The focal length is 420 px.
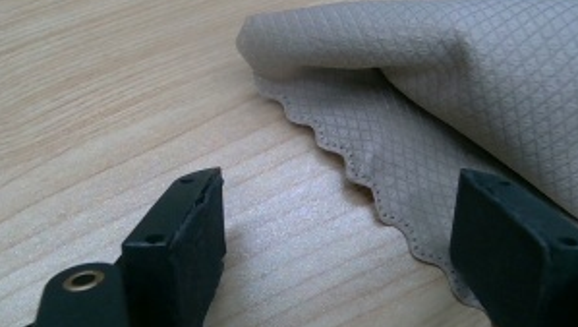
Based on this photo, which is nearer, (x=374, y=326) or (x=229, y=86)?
(x=374, y=326)

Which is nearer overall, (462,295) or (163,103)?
(462,295)

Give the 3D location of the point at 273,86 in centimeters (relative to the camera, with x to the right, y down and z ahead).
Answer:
(-0.5, -2.3, 12.6)

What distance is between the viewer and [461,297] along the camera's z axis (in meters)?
0.098

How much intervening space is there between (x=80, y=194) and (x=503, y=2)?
118 mm

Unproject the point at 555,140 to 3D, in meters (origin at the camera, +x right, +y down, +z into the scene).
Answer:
(0.060, -0.005, 0.093)

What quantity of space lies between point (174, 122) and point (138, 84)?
0.021 metres

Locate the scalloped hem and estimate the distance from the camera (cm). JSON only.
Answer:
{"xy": [372, 202], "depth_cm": 11.2}

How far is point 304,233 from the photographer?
0.108 m

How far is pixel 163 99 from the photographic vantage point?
133mm

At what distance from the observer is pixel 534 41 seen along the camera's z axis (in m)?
0.092

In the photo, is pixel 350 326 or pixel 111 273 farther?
pixel 350 326

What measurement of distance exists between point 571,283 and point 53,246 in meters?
0.112

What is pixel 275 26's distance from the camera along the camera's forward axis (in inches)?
4.14

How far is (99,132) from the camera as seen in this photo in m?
0.126

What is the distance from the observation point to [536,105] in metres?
0.091

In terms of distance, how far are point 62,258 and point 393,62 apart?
95mm

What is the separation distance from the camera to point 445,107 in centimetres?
10.0
